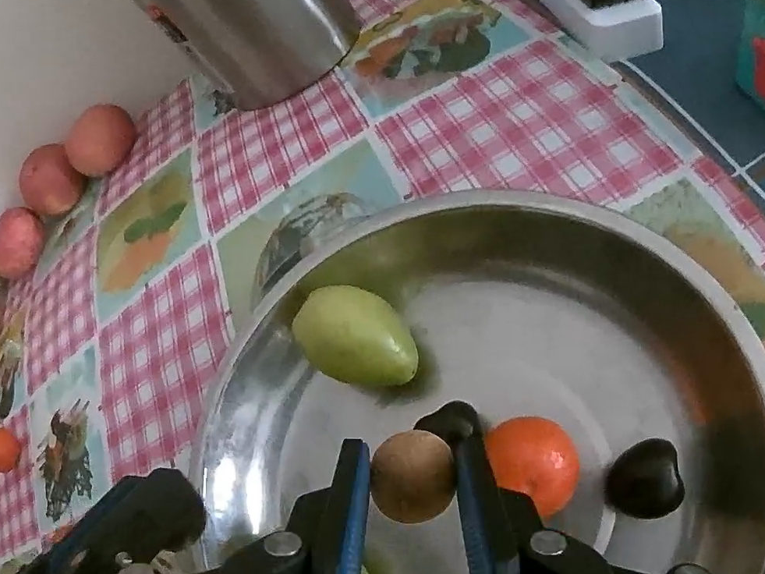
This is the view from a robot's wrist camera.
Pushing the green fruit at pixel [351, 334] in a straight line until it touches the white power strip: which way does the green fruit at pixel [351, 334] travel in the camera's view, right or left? Right.
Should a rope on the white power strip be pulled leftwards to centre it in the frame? Yes.
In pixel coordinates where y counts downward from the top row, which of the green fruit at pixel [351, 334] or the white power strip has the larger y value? The green fruit.
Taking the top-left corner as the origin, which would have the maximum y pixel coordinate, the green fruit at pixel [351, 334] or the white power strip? The green fruit.
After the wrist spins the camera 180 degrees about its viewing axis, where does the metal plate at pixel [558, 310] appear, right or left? Left.
